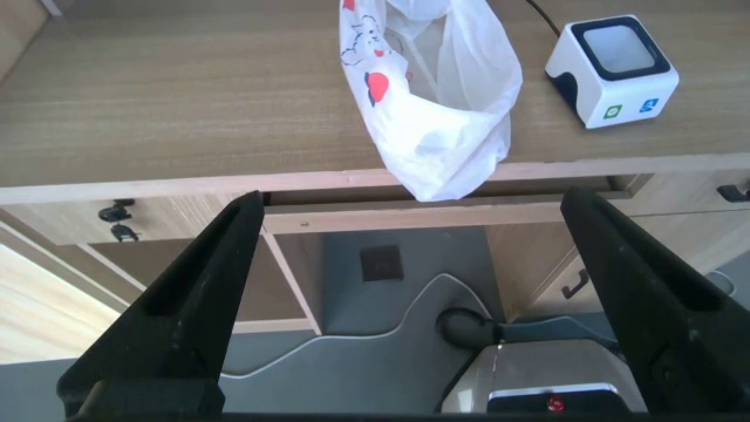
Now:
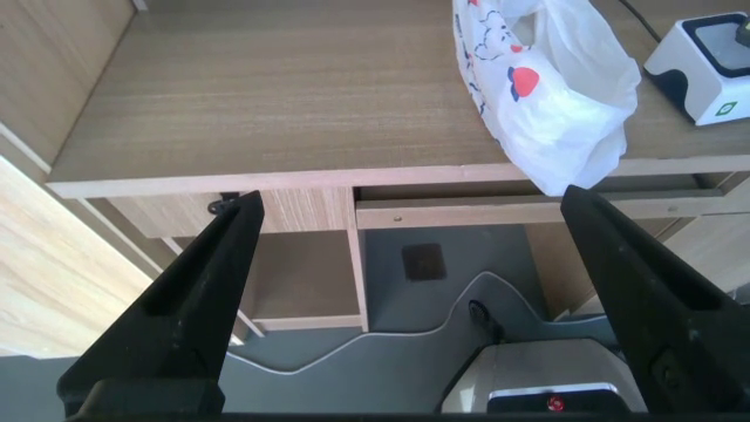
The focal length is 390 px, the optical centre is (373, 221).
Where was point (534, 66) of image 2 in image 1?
[386, 71]
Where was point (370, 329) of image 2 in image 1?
[324, 332]
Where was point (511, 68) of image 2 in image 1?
[367, 73]
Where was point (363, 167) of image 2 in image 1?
[246, 173]
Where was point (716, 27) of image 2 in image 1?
[606, 30]
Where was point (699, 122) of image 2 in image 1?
[588, 125]
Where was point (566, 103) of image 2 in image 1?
[413, 109]
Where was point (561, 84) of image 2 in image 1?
[406, 90]
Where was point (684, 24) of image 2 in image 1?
[574, 27]
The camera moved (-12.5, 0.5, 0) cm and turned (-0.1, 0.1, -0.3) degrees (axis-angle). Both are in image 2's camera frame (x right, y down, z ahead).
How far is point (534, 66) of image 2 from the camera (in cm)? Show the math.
Match in image 1: (386, 71)
Lens distortion: small
Without the rotation = (386, 71) rotated by (0.1, -0.1, 0.3) degrees = (386, 70)
Shift in x = 386 − 534 = -148 px
Pixels from centre = 386 − 373 = 13 px
Depth = (focal length × move right − pixels from centre × move ahead) / shift = (390 × (-12.5) − 13 × 0) / (-148) = (-4875 − 0) / (-148) = -4875 / (-148) = 32.9 cm
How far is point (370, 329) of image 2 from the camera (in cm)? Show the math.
Match in image 1: (324, 332)
Lens distortion: small
Without the rotation = (324, 332) rotated by (0.1, -0.1, 0.3) degrees = (323, 331)
Shift in x = 323 − 370 = -47 px
Pixels from centre = 323 − 373 = -50 px
Depth = (focal length × move right − pixels from centre × move ahead) / shift = (390 × (-12.5) − (-50) × 0) / (-47) = (-4875 − 0) / (-47) = -4875 / (-47) = 103.7 cm
